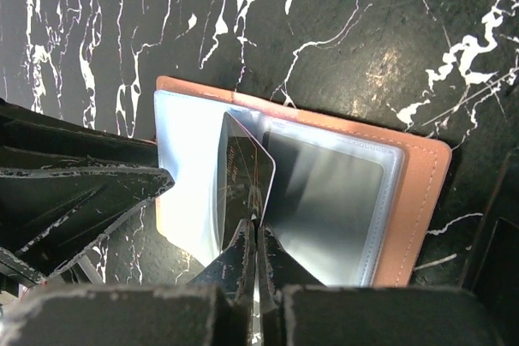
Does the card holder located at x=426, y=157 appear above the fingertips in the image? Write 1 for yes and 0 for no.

1

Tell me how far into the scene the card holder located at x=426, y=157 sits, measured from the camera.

0.116 meters

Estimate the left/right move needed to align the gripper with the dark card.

0.005 meters to the left

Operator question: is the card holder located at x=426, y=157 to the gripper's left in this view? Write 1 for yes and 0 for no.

0

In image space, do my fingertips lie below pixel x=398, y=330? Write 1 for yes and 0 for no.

0

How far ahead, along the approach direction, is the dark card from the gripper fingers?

0.026 meters

